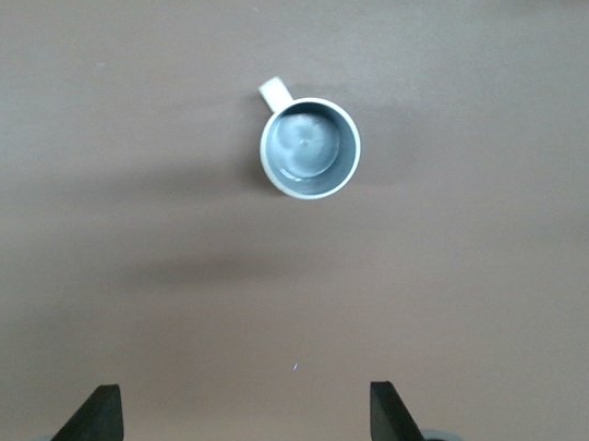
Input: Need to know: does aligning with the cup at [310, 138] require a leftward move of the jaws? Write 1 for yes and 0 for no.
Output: 0
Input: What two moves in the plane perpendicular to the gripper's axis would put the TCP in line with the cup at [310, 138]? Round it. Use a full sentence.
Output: The sideways and vertical offset from the gripper's axis to the cup at [310, 138] is 5 centimetres right and 13 centimetres up.
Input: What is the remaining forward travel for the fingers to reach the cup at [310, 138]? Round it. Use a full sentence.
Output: The remaining forward travel before the fingers are even with the cup at [310, 138] is 28 centimetres.
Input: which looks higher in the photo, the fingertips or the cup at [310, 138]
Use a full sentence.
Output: In the photo, the cup at [310, 138] appears higher than the fingertips.
